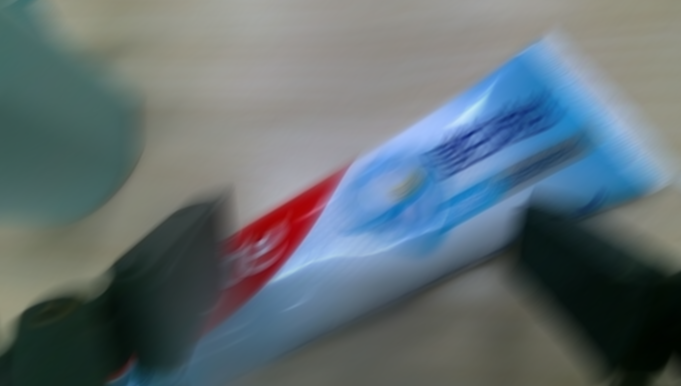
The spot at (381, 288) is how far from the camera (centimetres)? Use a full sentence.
From the viewpoint of this photo, the spot at (381, 288) is 9.8 cm away.

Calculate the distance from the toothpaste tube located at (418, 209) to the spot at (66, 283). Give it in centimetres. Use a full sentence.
The segment joining the toothpaste tube located at (418, 209) and the spot at (66, 283) has a length of 15.0 cm.

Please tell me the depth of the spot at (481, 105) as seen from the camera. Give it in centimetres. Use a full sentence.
Looking through the camera, the spot at (481, 105) is about 10.8 cm away.

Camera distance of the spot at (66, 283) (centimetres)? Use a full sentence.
Measured from the camera, the spot at (66, 283) is 14.7 cm away.

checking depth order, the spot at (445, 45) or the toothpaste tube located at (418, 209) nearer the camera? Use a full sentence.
In this photo, of the spot at (445, 45) and the toothpaste tube located at (418, 209), the one closer to the camera is the toothpaste tube located at (418, 209).

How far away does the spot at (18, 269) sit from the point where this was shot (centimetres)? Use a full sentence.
Seen from the camera, the spot at (18, 269) lies at a depth of 15.4 cm.

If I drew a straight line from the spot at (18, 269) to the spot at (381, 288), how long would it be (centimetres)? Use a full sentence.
In the real scene, the spot at (18, 269) and the spot at (381, 288) are separated by 16.5 cm, point to point.

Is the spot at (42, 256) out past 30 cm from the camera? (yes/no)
No

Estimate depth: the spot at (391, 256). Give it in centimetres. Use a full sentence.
From where the picture was taken, the spot at (391, 256) is about 9.6 cm away.

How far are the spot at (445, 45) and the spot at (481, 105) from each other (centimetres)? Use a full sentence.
The distance from the spot at (445, 45) to the spot at (481, 105) is 3.9 cm.

